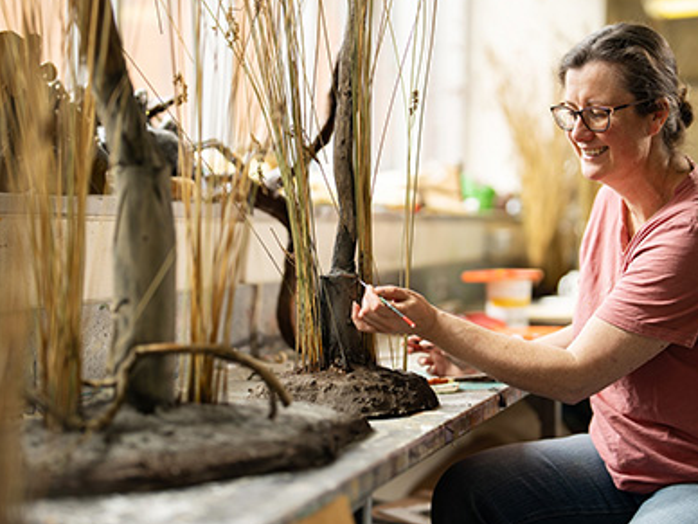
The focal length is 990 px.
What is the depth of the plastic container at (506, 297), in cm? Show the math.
Opposite edges: (460, 276), (543, 276)
True size: about 27.1 cm
Size in the image = 543 - 460 = 83 px
Depth = focal length * true size / size in the image = 990 * 27.1 / 83 = 323.2 cm
